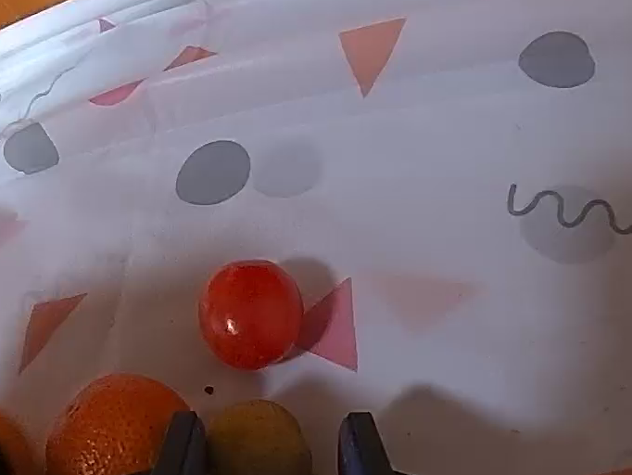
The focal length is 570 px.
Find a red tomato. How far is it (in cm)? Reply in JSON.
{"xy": [250, 314], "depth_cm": 14.6}
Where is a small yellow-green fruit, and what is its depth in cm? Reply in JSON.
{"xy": [256, 452], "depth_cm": 11.9}
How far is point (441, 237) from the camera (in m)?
0.164
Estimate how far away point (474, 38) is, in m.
0.188
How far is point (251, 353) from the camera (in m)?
0.147
